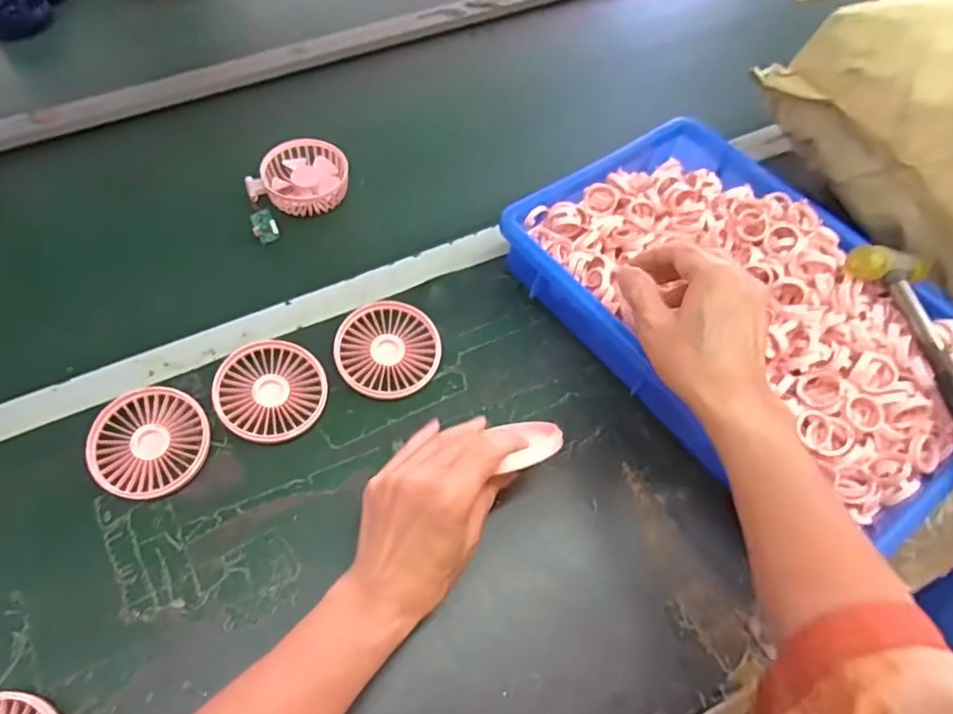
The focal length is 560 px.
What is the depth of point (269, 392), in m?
0.448
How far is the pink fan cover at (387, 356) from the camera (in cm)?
47.6
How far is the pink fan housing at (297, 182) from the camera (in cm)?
59.8
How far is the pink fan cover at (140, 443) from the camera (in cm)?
43.4
